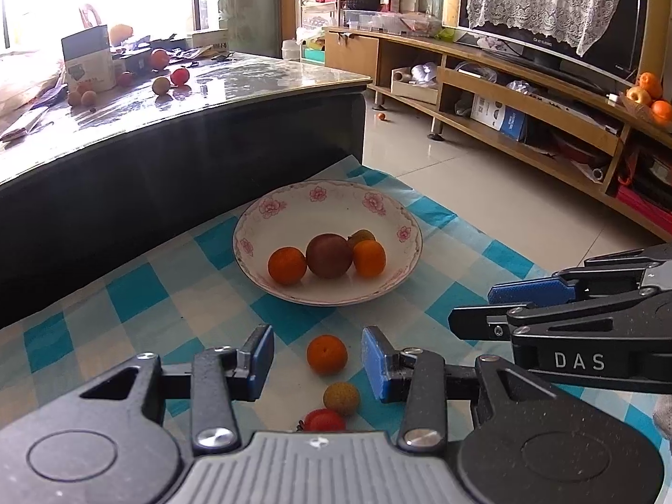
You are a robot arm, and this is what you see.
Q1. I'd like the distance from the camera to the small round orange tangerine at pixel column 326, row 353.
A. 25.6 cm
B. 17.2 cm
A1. A.

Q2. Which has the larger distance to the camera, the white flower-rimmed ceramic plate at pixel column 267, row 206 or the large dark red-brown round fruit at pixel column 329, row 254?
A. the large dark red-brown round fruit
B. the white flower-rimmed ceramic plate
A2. B.

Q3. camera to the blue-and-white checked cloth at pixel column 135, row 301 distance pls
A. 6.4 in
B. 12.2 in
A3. B.

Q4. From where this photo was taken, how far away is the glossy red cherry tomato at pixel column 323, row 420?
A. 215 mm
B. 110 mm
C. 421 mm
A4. A.

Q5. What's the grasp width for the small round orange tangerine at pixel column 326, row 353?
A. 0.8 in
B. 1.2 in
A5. B.

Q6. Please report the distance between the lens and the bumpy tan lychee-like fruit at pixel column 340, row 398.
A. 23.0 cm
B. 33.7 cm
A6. A.

